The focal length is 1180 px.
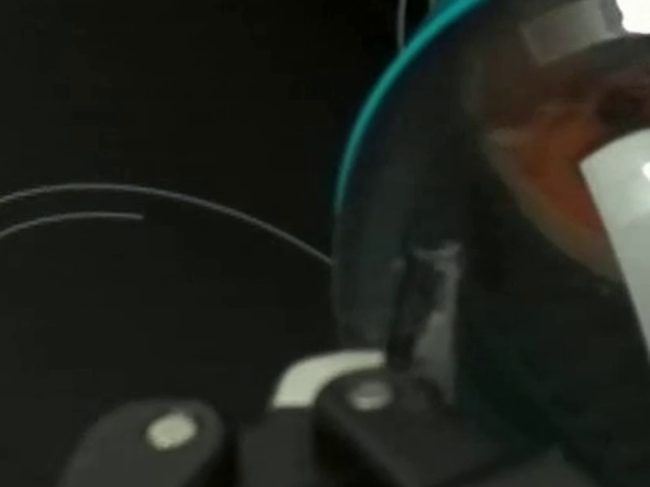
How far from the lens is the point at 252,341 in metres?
0.322

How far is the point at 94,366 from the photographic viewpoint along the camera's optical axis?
34.6cm

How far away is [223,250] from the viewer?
308mm

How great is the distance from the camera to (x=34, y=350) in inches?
13.79

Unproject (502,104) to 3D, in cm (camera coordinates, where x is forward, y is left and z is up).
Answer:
(15.5, -2.4, 1.9)

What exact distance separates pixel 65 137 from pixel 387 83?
0.157m

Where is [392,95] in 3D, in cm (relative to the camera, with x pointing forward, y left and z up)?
(16.2, -0.9, 2.0)

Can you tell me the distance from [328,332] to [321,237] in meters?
0.030

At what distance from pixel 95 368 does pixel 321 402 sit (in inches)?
9.28

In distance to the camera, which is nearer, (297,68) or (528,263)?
(528,263)

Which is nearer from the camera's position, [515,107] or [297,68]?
[515,107]

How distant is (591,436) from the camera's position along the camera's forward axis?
174mm

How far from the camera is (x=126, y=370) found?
344 mm

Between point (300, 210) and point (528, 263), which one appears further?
point (300, 210)

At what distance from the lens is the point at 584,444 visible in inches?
6.89

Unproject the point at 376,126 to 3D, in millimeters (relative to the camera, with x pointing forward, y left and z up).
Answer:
(166, -7, 16)

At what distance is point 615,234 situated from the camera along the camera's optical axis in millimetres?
155

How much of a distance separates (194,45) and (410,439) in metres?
0.179

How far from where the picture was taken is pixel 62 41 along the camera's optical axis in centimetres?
28.6

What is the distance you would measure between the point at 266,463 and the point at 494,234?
0.187 feet

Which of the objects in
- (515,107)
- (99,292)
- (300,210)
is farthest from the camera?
(99,292)

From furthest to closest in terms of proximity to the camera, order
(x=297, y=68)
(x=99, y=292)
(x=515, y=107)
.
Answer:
1. (x=99, y=292)
2. (x=297, y=68)
3. (x=515, y=107)

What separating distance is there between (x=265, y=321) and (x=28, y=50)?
0.089 metres
